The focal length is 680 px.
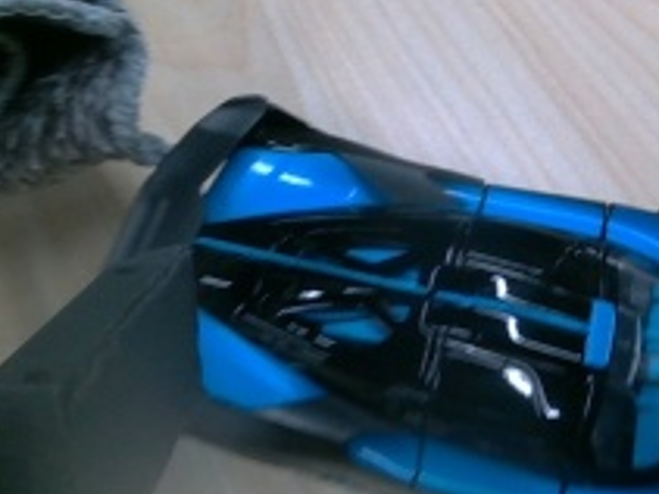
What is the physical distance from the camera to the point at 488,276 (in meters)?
0.117

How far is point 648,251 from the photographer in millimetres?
126

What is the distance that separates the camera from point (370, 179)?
136mm

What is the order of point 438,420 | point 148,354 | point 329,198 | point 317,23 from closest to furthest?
point 148,354 → point 438,420 → point 329,198 → point 317,23

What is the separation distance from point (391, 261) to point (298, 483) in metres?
0.052

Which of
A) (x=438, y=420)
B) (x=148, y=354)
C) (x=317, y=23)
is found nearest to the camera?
(x=148, y=354)

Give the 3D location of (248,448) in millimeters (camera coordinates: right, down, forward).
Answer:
(-14, 36, 123)

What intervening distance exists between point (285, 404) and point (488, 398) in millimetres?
35

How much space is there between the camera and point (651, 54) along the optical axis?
0.568 ft

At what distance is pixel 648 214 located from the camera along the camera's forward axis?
12.8 cm

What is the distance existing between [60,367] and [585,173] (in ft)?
0.435

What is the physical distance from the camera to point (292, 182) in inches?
5.43

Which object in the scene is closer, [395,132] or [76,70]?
[76,70]

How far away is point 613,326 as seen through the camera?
0.111 meters

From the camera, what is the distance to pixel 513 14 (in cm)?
18.5

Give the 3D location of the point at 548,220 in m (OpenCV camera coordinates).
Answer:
(0.043, -0.005, 0.131)

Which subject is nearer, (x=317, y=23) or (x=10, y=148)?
(x=10, y=148)

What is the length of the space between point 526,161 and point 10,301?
129 mm

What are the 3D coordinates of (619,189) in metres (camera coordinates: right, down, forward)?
(0.070, -0.014, 0.158)

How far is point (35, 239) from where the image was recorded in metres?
0.176

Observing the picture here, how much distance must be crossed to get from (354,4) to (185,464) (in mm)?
131

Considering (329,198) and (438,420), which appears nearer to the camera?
(438,420)

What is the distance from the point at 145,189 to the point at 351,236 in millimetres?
42
